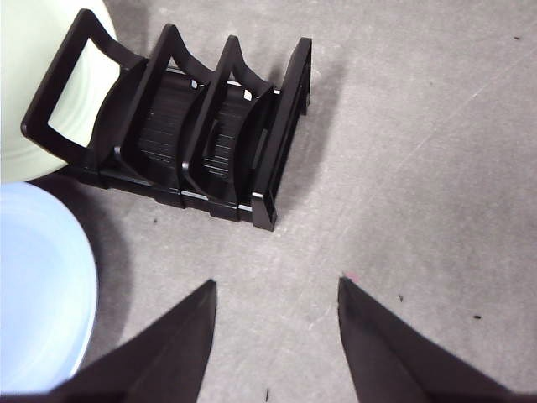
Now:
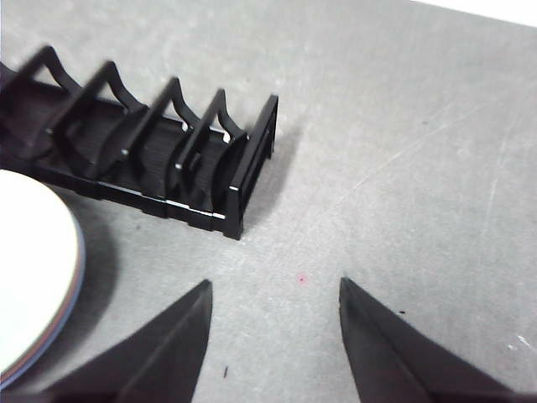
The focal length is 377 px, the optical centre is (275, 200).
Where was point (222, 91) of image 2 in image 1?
[234, 37]
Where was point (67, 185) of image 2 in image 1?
[67, 175]
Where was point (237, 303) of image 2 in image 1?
[276, 312]
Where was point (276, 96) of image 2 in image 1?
[309, 39]
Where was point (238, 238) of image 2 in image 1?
[272, 229]
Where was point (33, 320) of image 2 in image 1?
[57, 342]
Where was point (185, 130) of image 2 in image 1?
[195, 88]
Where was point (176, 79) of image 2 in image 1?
[172, 26]
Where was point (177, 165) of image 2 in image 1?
[184, 164]
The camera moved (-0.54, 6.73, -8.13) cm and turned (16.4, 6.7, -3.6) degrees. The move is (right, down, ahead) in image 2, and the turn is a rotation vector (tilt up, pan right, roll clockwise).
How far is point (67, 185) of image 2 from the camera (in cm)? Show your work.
Match in image 1: (67, 175)
Lens distortion: small
With the camera's turn undone = (67, 175) rotated by (-16.4, -6.7, 3.6) degrees = (-1, 271)
Parallax in y = 271 - 185 = 86 px
Pixels from centre = 271 - 200 = 71 px
Depth = (focal length * move down - pixels from centre * move ahead) / parallax = (377 * 6.73 - 71 * (-8.13)) / 86 = (2537.21 - (-577.23)) / 86 = 3114.44 / 86 = 36.2 cm
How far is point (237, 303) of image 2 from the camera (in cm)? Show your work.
Match in image 1: (276, 312)
Lens distortion: small
With the camera's turn undone = (276, 312) rotated by (-16.4, -6.7, 3.6) degrees = (216, 444)
Parallax in y = 444 - 303 = 141 px
Pixels from centre = 444 - 200 = 244 px
Depth = (focal length * move down - pixels from centre * move ahead) / parallax = (377 * 6.73 - 244 * (-8.13)) / 141 = (2537.21 - (-1983.72)) / 141 = 4520.93 / 141 = 32.1 cm
